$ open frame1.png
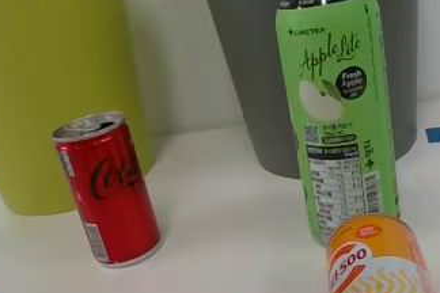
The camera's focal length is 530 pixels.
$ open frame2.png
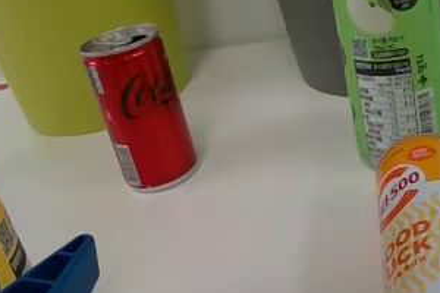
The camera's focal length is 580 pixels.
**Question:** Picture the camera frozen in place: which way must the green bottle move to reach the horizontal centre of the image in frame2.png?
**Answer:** left

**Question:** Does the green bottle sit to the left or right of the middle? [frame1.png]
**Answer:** right

